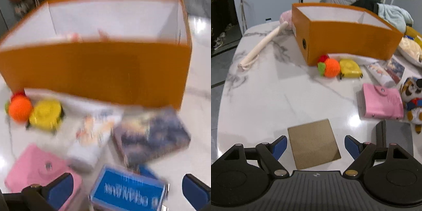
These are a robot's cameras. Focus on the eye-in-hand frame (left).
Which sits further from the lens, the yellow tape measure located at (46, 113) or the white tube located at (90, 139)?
yellow tape measure

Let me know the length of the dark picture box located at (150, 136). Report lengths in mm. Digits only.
90

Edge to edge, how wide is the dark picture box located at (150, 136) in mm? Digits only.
64

